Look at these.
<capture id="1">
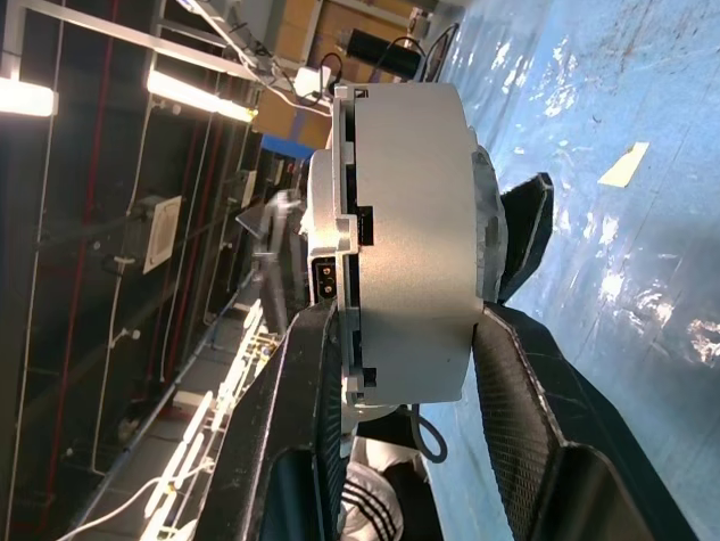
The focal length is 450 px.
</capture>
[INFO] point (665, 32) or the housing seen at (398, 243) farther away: Point (665, 32).
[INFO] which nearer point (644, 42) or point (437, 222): Point (437, 222).
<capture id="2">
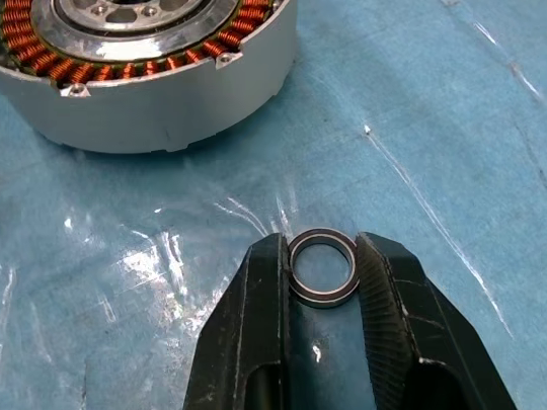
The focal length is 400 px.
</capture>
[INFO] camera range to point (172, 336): 3.8 inches.
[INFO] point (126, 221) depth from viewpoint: 4.4 inches.
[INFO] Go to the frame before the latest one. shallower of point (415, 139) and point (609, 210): Point (415, 139).
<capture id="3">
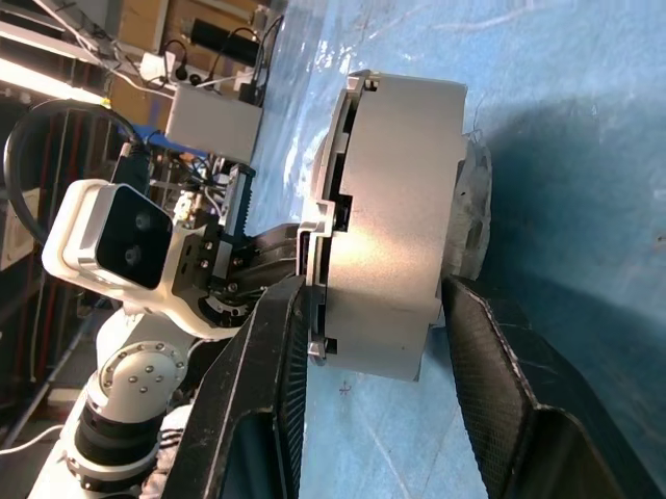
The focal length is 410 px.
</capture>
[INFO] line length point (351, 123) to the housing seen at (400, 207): 1.2 inches.
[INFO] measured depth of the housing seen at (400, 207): 3.7 inches.
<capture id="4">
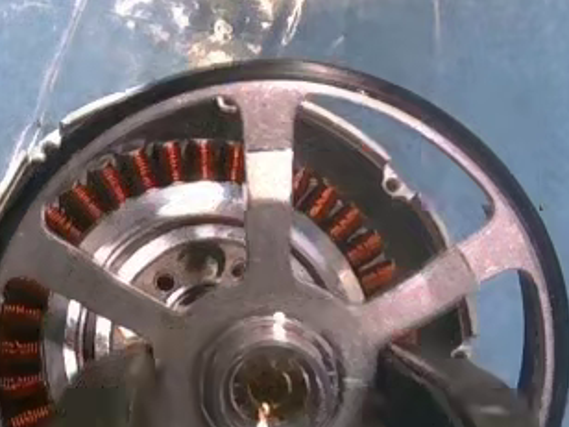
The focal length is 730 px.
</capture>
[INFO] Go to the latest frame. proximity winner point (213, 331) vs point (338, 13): Point (213, 331).
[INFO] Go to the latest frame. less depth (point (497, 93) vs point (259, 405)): Point (259, 405).
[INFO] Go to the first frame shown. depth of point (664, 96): 9.0 inches.
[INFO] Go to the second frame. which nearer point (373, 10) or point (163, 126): Point (163, 126).
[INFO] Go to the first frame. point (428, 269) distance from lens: 3.6 inches.
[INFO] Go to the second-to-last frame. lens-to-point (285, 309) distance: 3.1 inches.
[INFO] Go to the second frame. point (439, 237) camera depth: 4.2 inches.
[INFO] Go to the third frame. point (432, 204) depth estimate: 3.6 inches.
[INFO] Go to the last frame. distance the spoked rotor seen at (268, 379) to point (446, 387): 0.9 inches.
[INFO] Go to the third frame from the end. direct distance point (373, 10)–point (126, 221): 4.7 inches.
